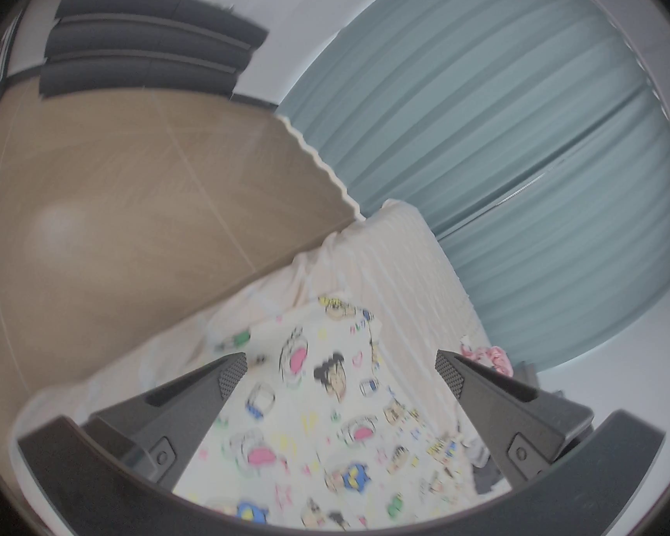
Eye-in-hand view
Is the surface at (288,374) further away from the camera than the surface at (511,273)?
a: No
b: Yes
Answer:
a
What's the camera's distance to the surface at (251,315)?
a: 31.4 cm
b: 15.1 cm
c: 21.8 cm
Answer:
c
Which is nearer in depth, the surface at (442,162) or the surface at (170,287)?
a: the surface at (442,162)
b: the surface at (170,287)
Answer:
b
